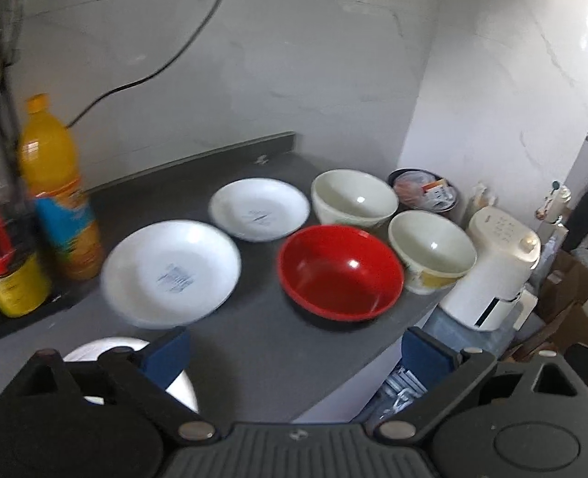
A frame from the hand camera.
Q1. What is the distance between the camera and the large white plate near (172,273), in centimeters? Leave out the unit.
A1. 51.8

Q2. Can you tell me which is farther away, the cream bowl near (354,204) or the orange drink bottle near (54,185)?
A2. cream bowl

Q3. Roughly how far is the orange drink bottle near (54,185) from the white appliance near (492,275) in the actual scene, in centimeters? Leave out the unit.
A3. 86.7

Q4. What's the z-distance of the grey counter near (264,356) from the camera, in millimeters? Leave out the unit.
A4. 437

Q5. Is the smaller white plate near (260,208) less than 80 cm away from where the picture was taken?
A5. yep

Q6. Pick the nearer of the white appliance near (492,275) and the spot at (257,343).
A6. spot at (257,343)

